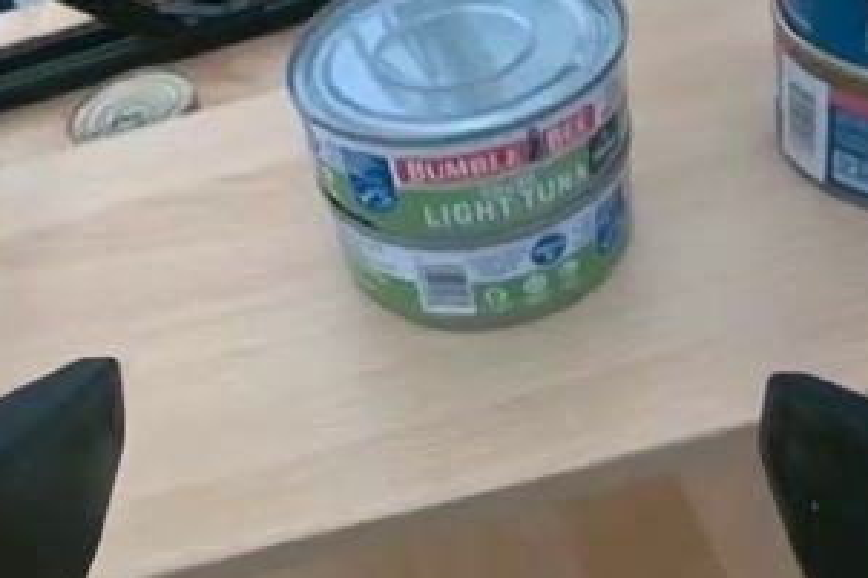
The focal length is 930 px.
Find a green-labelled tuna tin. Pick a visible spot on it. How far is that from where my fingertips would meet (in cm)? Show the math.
Where the fingertips would meet: pixel (455, 400), depth ~ 10.9 cm
Green-labelled tuna tin: pixel (458, 90), depth ~ 21.6 cm
Forward = object depth - fingertip depth = 21.6 - 10.9 = 10.7 cm
Right of the fingertips ~ 1.1 cm
Down from the fingertips ~ -5.3 cm
Distance = sqrt(forward**2 + right**2 + down**2) = sqrt(10.7**2 + 1.1**2 + (-5.3)**2) = 12.0 cm
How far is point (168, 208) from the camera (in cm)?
31.3
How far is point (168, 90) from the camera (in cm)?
59.9
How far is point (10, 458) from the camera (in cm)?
7.9
